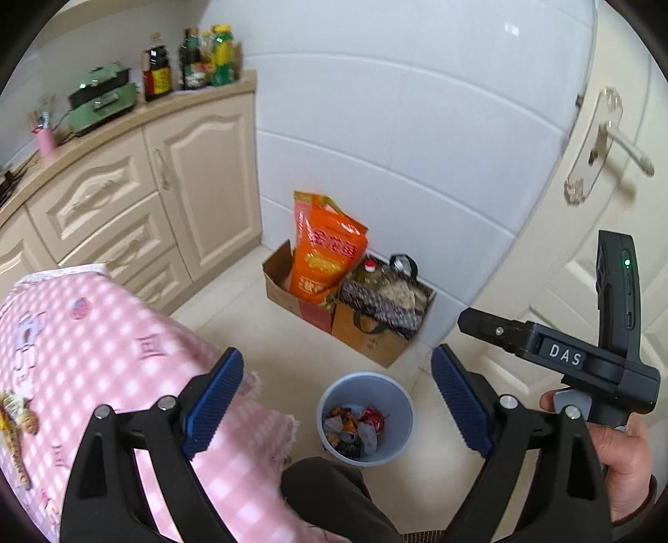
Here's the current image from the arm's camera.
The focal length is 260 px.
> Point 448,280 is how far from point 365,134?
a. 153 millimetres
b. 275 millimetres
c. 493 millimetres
c
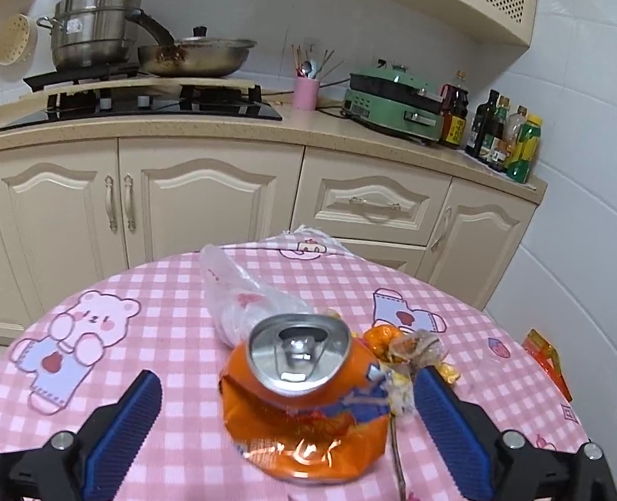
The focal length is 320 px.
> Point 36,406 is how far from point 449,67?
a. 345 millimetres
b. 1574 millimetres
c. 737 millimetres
b
